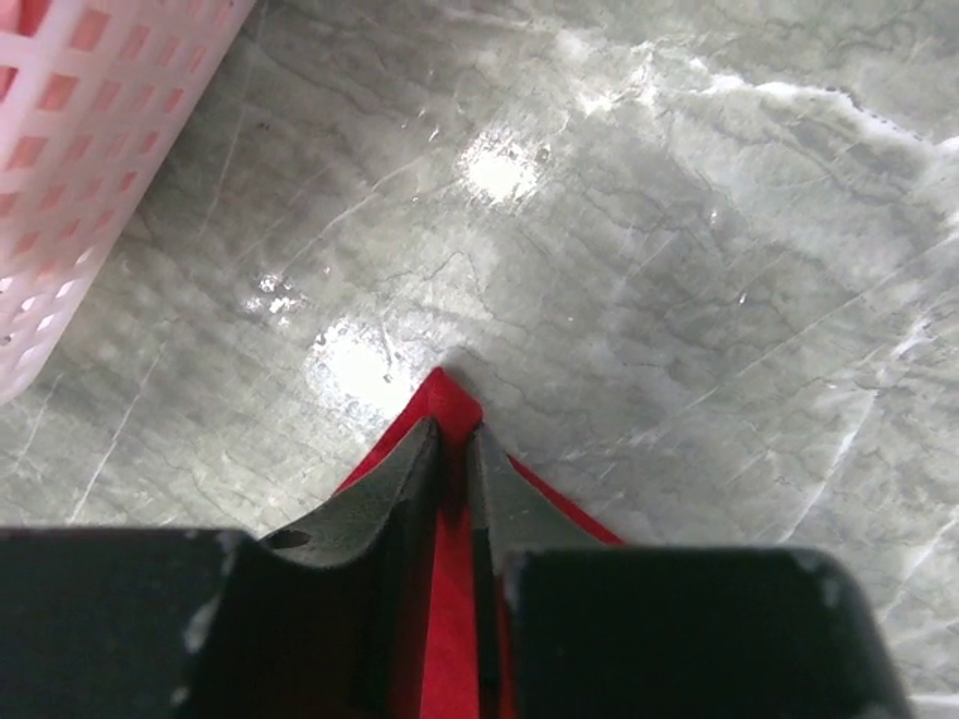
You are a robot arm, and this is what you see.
Let me know the depth of the basket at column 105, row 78. Round it. 4 in.
From the tips of the fingers, how far is it to the red cloth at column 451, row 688? Round it. 3 in.
Test item: indicate whether the basket is located left or right of the gripper. Left.
